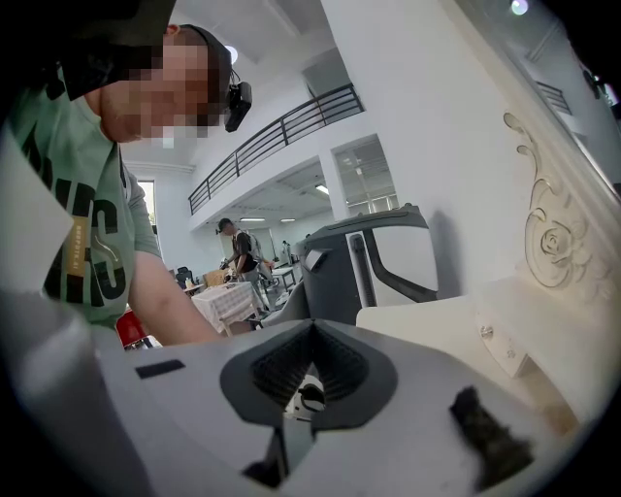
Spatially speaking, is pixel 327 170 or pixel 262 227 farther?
pixel 262 227

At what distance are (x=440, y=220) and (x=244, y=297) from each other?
6.566 ft

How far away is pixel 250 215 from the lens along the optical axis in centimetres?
500.8

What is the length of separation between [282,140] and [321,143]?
3.324 ft

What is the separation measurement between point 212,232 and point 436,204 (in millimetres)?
5749

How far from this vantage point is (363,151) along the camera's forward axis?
7.863ft

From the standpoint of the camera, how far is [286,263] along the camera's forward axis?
5589 mm

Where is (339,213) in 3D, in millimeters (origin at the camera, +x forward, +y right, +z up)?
(2294, 398, 599)

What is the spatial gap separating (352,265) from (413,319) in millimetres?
324

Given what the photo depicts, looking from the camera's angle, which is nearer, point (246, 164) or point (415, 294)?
point (415, 294)

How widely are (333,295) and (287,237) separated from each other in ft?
16.82

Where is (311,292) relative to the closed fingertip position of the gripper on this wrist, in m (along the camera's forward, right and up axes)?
(0.638, -0.006, -0.169)

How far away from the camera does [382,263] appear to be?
1.832ft

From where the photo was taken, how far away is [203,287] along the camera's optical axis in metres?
2.39

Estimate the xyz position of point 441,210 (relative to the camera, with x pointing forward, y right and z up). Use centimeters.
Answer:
(59.4, 64.4, 20.4)

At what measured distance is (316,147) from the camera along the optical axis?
2.22m

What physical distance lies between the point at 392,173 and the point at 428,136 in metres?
1.59

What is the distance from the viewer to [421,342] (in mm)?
251

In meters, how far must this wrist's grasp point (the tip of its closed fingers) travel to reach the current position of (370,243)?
0.52

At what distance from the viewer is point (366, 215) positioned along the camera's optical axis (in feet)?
2.03

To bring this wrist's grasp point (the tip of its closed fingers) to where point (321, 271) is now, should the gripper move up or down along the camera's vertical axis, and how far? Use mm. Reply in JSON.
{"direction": "down", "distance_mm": 46}

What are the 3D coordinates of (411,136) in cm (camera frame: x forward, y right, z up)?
(62.2, 56.2, 65.7)

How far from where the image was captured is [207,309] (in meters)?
1.38

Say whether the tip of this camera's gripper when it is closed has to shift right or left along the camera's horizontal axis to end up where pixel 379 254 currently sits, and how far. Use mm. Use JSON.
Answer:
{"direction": "right", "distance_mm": 270}

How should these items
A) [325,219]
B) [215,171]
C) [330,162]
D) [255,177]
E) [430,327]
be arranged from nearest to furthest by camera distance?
[430,327]
[330,162]
[255,177]
[215,171]
[325,219]

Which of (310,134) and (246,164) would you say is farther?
(246,164)

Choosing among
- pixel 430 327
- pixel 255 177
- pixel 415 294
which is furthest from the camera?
pixel 255 177
